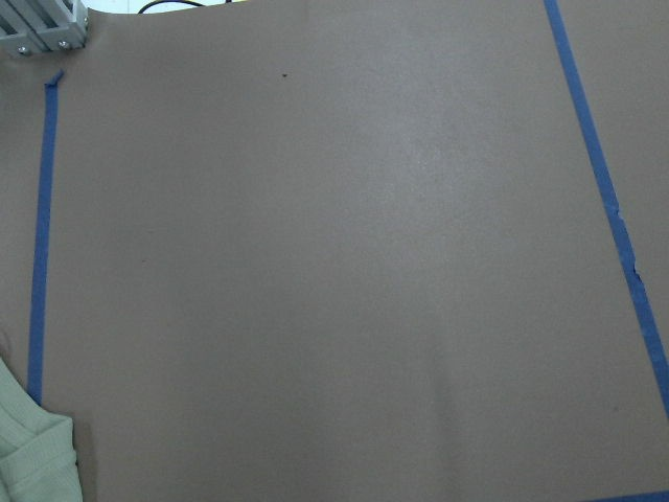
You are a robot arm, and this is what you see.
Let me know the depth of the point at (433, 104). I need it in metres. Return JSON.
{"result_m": 0.362}
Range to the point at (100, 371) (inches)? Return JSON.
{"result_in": 12.4}
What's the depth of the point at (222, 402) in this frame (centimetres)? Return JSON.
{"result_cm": 30.6}
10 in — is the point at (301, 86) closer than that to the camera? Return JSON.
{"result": false}
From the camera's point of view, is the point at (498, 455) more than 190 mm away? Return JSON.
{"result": true}
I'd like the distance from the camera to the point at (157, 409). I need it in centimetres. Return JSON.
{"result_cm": 30.7}
